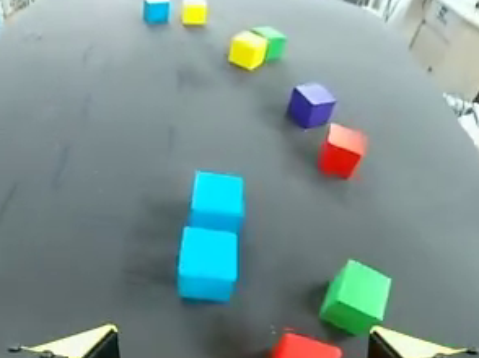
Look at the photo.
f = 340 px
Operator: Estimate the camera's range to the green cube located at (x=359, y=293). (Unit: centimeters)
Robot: 18.5 cm
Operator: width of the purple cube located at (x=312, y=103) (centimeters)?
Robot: 4.0 cm
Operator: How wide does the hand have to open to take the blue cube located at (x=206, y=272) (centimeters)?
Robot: 3.0 cm
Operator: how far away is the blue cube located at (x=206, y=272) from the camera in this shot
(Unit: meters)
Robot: 0.177 m
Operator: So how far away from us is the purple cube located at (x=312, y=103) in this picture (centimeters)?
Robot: 29.7 cm
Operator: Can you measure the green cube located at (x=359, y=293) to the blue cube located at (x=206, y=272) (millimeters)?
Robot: 88 mm
